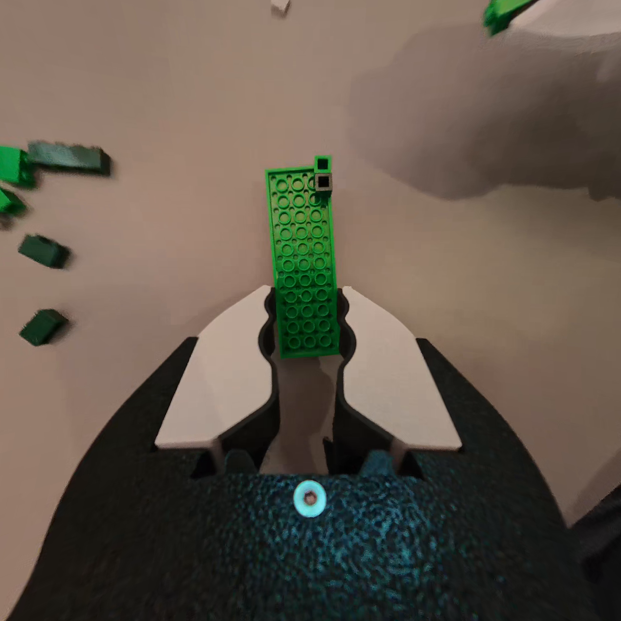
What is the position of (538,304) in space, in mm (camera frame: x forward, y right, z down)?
(171, 140, -4)

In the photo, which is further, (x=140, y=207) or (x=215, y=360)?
(x=140, y=207)

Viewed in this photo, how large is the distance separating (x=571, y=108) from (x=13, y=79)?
1.001 feet

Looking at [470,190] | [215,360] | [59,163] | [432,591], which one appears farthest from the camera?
[470,190]

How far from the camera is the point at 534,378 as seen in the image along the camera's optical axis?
0.173m

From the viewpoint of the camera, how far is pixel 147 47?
0.138m

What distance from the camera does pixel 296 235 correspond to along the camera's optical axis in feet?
0.446

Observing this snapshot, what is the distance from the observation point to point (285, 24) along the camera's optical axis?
146 millimetres

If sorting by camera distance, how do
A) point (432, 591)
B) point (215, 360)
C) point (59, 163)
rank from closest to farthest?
point (432, 591) → point (215, 360) → point (59, 163)

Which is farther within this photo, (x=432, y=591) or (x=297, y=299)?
(x=297, y=299)

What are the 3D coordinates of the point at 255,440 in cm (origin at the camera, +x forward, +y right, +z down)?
(7.3, -1.5, 3.5)

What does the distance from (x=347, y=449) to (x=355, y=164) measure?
163mm

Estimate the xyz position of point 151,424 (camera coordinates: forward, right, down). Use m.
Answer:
(0.066, -0.039, 0.027)

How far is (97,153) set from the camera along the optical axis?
13.0cm

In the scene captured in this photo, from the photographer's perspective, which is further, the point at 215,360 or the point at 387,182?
the point at 387,182

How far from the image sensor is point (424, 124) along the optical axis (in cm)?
15.7

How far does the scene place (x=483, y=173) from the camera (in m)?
0.163

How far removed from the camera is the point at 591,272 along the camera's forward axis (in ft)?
0.570

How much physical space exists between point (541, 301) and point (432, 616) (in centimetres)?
18.9

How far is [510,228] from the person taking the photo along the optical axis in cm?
16.6

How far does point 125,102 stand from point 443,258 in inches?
7.51

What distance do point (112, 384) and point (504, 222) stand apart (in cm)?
24.2

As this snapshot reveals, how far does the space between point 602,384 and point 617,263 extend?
0.078m
